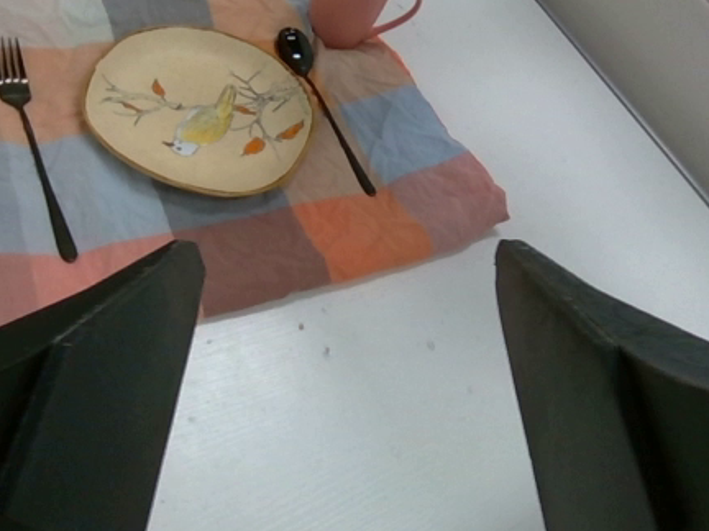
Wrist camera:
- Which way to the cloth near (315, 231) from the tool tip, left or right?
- From what I can see, left.
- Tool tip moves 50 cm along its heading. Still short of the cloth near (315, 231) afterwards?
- No
